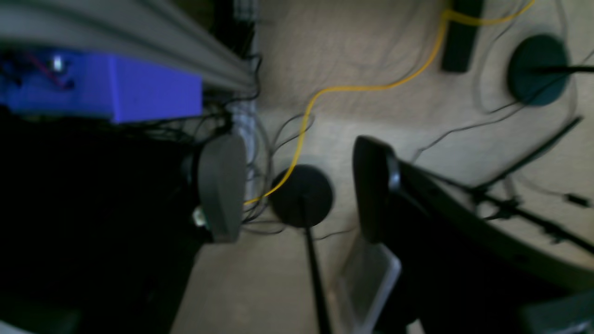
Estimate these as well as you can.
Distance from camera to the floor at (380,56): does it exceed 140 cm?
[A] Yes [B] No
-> B
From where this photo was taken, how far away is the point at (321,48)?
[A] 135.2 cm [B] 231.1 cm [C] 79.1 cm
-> C
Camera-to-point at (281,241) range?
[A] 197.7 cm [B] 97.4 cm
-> B
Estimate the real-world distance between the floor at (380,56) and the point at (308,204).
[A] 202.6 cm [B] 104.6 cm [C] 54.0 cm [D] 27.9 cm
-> C
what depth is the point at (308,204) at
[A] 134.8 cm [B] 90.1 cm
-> B
